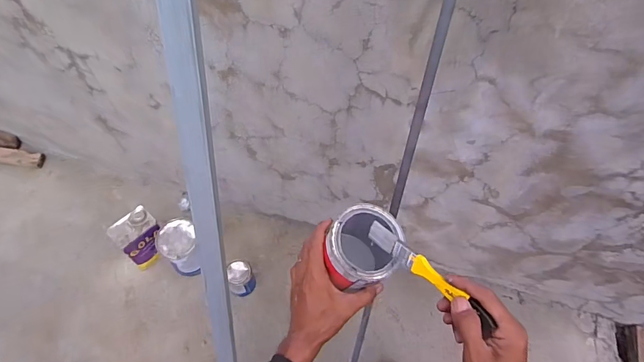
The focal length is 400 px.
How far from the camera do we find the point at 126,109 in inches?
53.83

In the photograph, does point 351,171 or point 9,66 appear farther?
point 9,66

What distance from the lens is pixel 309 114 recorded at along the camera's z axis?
1.056 meters

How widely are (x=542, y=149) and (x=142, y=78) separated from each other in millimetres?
1076

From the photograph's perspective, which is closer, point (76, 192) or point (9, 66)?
point (9, 66)

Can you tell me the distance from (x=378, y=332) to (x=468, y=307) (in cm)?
118.3

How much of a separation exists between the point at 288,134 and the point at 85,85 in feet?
2.290

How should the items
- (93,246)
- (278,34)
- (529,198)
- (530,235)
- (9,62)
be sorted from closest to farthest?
(278,34) < (529,198) < (530,235) < (9,62) < (93,246)

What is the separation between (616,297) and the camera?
134.4cm

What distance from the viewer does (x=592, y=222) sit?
1.066 meters

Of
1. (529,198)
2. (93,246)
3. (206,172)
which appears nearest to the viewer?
(206,172)

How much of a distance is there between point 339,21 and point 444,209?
0.698 m

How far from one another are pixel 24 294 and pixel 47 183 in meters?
0.500

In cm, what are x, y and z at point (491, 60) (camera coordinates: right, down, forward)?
(32.2, -22.8, 75.7)

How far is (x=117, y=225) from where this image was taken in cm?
142.6

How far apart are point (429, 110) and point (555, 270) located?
2.705ft

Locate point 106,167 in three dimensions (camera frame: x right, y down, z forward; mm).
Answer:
(-973, -59, 1792)

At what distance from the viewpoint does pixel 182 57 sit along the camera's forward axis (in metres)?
0.566

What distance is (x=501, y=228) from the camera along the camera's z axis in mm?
1235

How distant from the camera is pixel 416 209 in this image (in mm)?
1337

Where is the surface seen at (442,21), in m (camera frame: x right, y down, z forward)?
(0.178, -0.235, 0.586)

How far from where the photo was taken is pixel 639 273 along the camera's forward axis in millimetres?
1199

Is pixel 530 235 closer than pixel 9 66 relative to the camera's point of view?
Yes
